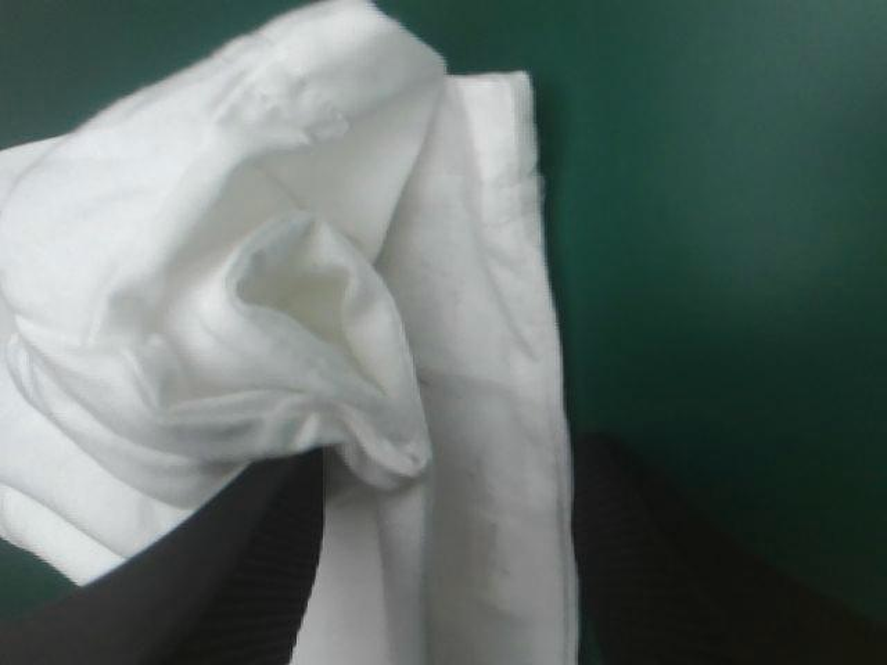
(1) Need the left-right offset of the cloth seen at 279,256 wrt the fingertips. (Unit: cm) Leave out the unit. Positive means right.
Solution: -3
